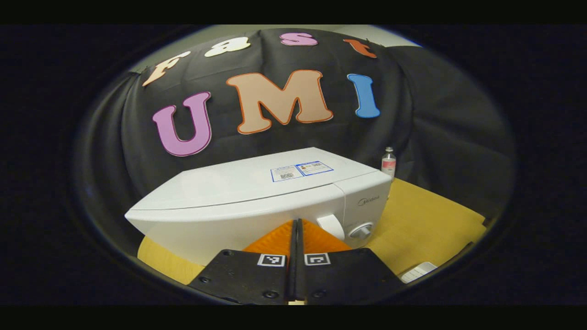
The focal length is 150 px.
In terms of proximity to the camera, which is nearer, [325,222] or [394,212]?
[325,222]

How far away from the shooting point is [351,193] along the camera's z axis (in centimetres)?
14.8

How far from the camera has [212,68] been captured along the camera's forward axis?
1.237ft

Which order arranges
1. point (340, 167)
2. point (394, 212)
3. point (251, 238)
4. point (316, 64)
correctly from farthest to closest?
1. point (316, 64)
2. point (394, 212)
3. point (340, 167)
4. point (251, 238)

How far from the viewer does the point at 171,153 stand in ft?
1.47

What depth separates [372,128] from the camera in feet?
1.93

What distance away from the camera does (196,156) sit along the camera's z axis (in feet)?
1.57

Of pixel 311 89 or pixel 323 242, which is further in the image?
pixel 311 89

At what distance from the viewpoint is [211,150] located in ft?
1.58

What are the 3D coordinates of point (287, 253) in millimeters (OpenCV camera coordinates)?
(-4, 67, 85)

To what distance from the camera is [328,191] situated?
0.495ft

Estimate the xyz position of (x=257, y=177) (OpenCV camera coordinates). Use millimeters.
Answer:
(-56, 17, 225)

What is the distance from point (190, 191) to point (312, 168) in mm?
203

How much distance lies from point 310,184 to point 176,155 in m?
0.57

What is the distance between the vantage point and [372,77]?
50.7cm

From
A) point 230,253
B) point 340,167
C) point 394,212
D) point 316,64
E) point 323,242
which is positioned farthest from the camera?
point 316,64

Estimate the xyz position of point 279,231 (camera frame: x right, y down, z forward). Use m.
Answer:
(-0.012, 0.064, 0.119)

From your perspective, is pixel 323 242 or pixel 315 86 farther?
pixel 315 86

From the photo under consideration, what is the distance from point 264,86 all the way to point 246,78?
0.264 feet

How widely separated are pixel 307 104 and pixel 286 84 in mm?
120

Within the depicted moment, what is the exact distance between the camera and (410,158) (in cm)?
68.0

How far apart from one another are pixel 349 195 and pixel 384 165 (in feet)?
1.49

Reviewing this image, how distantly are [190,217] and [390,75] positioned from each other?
957 mm
